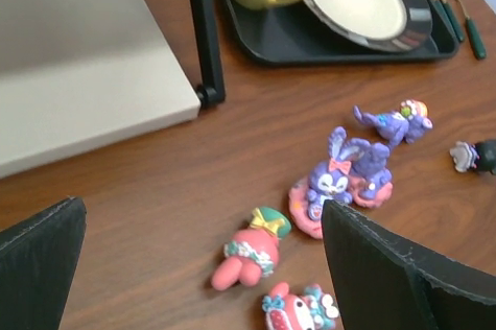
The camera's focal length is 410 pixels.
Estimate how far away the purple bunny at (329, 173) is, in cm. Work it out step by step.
Actual size ~ 3.3 cm
Edge pixels: (311, 171), (347, 176)
Size in pixels = sqrt((347 - 311)**2 + (176 - 171)**2) = 36 px
Depth = focal length * actual size / size in pixels = 410 * 3.3 / 36 = 37.6 cm
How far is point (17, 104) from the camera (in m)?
0.332
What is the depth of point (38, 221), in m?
0.113
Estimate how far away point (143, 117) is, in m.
0.360
